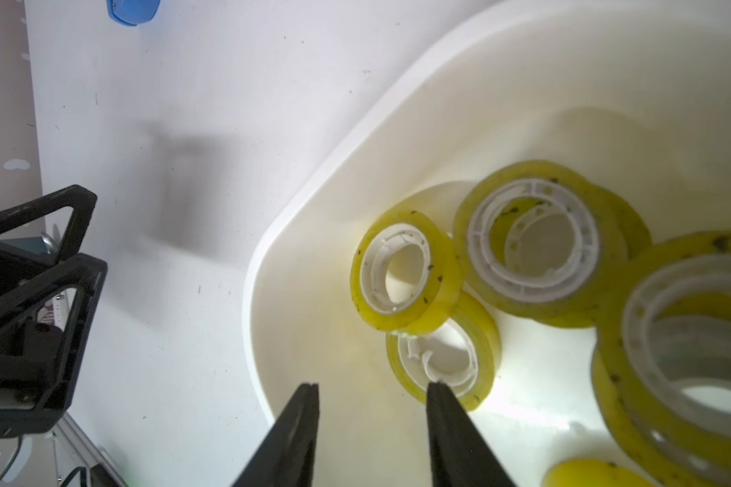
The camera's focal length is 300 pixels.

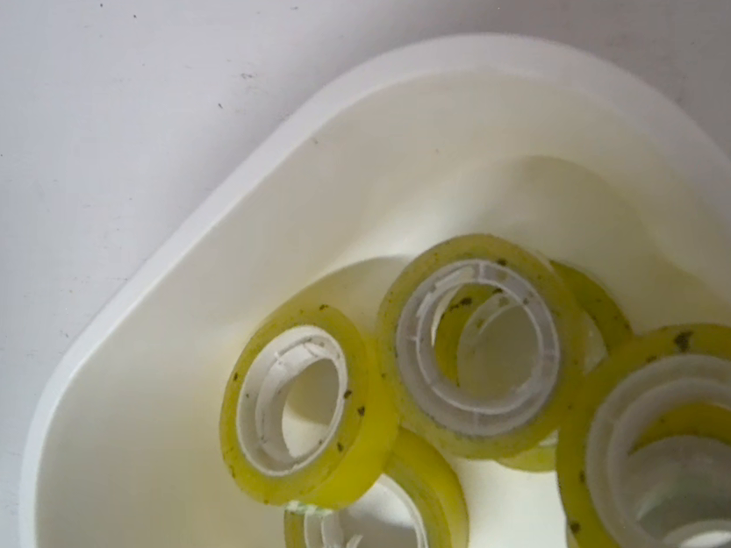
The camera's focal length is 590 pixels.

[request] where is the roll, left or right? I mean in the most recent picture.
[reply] Right.
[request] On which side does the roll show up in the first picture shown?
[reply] Right.
